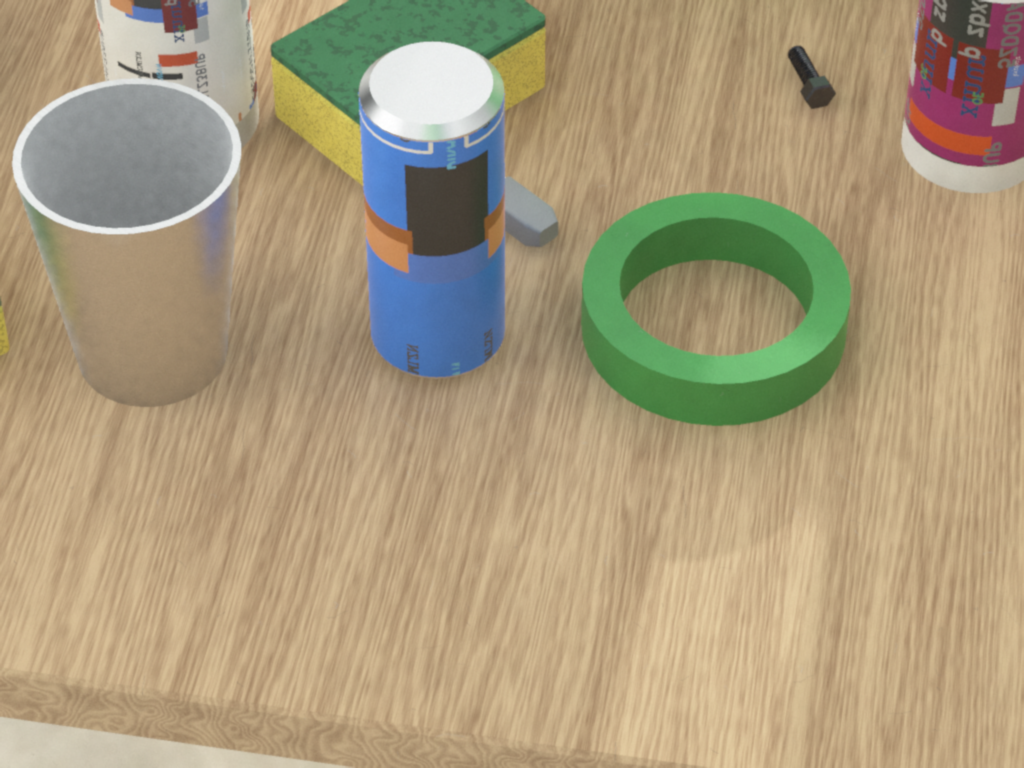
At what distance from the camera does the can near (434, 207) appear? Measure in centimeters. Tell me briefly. Close to 109.2 centimetres.
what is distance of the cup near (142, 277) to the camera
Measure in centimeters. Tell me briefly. The depth is 109.0 centimetres.
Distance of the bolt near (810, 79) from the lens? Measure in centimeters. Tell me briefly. Looks like 126.5 centimetres.
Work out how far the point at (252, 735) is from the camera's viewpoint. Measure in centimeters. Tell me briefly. The point at (252, 735) sits about 107.0 centimetres away.
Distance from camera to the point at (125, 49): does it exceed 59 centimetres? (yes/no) Yes
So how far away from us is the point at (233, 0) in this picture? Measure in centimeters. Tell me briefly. It's roughly 119.9 centimetres from the lens.
